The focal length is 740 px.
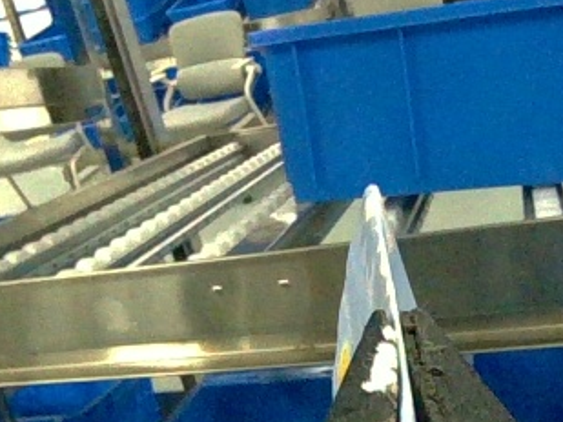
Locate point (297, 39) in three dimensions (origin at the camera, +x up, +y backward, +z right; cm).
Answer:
(15.4, -64.5, 1.5)

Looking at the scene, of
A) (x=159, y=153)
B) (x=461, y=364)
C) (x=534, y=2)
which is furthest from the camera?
(x=159, y=153)

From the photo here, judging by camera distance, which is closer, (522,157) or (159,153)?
(522,157)

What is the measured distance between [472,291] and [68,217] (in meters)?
0.689

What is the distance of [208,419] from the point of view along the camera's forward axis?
4.068 feet

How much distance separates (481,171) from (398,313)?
587 millimetres

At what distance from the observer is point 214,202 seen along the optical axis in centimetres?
104.1

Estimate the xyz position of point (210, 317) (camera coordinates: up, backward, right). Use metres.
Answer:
(-0.089, -0.626, -0.058)

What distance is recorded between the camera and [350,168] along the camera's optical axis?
692 millimetres

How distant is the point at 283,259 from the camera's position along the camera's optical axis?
0.583 metres

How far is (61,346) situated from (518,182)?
0.440 m

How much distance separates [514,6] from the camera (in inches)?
22.85

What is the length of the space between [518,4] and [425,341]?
554mm

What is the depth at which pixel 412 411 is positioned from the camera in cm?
8.5

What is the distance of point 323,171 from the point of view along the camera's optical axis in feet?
2.303

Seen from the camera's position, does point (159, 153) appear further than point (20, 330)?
Yes

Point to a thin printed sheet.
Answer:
(368, 273)

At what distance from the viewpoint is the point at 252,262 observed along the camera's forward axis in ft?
1.938
